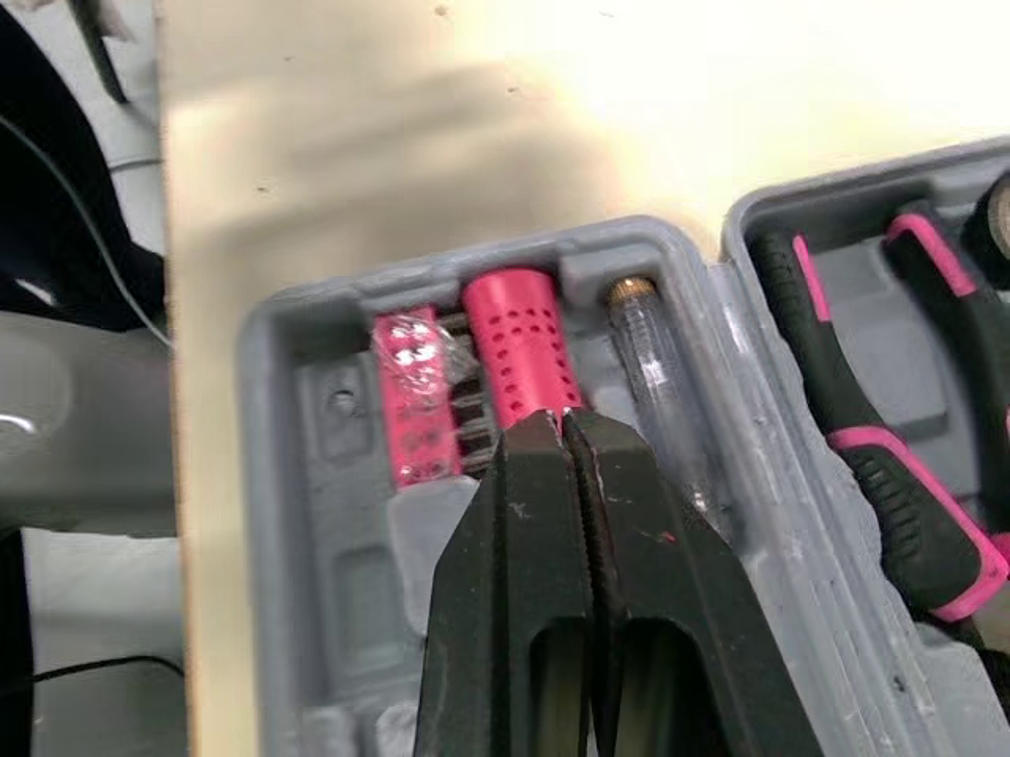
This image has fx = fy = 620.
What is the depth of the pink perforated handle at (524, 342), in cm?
15.7
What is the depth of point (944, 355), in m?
0.154
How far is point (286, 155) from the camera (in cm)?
20.2
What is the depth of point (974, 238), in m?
0.165
